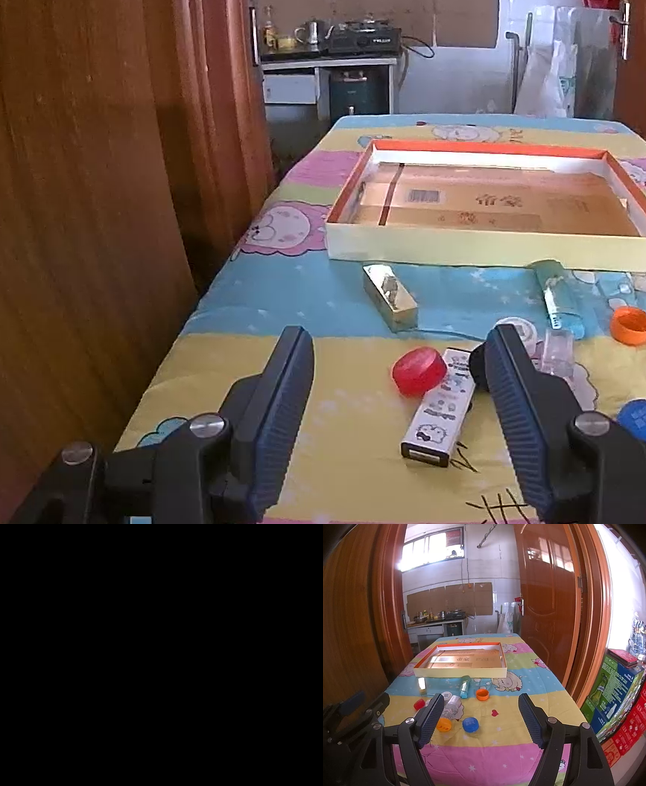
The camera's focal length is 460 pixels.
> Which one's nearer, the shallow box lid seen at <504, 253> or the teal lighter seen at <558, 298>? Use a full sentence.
When the shallow box lid seen at <504, 253> and the teal lighter seen at <558, 298> are compared by distance to the camera, the closer is the teal lighter.
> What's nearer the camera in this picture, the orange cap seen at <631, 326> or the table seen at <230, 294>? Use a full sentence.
Of the table seen at <230, 294> and the orange cap seen at <631, 326>, the one nearer the lens is the orange cap.
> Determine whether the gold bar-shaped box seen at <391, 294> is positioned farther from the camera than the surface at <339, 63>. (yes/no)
no
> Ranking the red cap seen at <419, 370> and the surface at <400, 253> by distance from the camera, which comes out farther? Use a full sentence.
Between the red cap seen at <419, 370> and the surface at <400, 253>, the more distant from the lens is the surface at <400, 253>.
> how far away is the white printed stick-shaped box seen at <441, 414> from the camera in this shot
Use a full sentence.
The depth at the white printed stick-shaped box seen at <441, 414> is 9 inches.
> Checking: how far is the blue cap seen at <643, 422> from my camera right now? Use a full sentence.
Looking through the camera, the blue cap seen at <643, 422> is about 7 inches away.
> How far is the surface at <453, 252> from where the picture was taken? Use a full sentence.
The surface at <453, 252> sits 14 inches from the camera.
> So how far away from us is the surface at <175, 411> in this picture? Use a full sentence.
Along the camera's viewing axis, the surface at <175, 411> is 10 inches out.
